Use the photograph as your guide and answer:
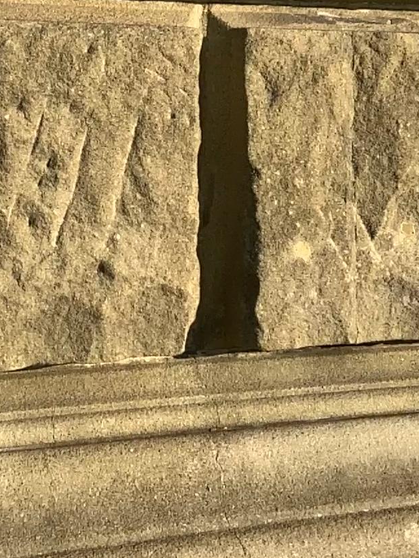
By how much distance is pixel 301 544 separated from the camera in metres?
1.47

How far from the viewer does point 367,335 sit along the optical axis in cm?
156

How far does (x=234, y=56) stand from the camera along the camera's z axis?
4.71ft

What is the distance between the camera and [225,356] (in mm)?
1580

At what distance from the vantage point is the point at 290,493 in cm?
152

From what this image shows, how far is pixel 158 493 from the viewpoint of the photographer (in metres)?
1.46

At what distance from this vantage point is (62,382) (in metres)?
1.48

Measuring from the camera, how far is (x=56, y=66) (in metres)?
1.32
